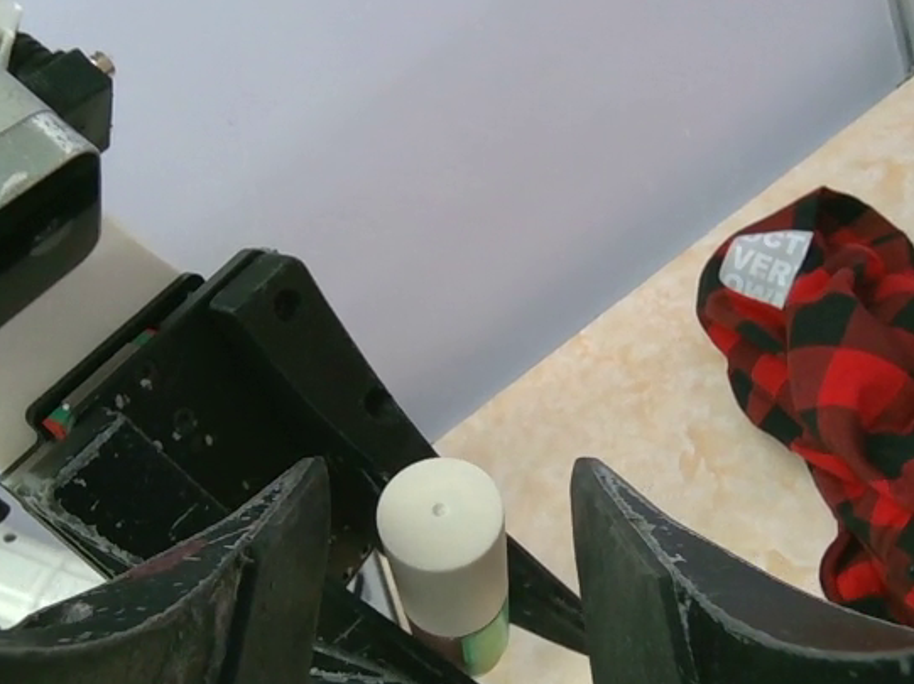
To fit around the bottle at (438, 507), the fingers should spread 21 mm.
